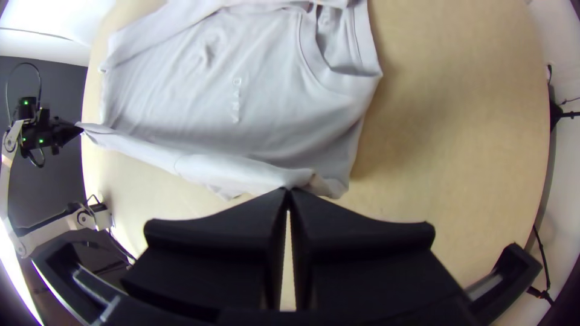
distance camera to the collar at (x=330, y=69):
20.2 centimetres
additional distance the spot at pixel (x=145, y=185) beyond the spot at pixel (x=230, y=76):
7.7 centimetres
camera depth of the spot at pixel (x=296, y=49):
21.3 centimetres
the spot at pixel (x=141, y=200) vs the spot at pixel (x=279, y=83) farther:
the spot at pixel (x=141, y=200)
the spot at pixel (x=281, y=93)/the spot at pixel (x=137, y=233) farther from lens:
the spot at pixel (x=137, y=233)
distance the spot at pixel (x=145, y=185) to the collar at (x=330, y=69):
37.0 centimetres
